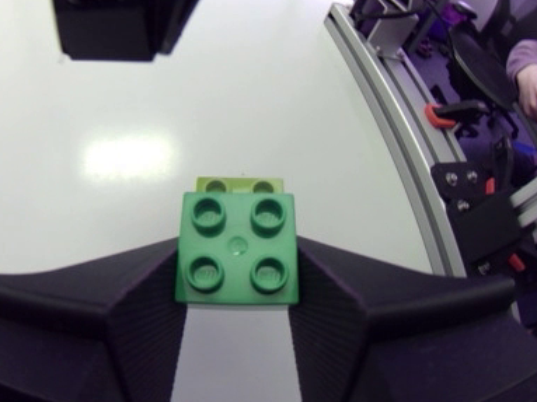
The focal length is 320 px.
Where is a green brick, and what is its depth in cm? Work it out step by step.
Position in the image: (239, 224)
Edge pixels: (178, 247), (296, 247)
Apparent span = 296 − 178 = 118 px
Physical span ≈ 3.3 cm
Depth = focal length × physical span / apparent span = 320 × 3.3 / 118 = 8.9 cm
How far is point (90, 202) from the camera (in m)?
0.219
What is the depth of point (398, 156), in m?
0.296
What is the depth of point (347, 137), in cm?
30.9
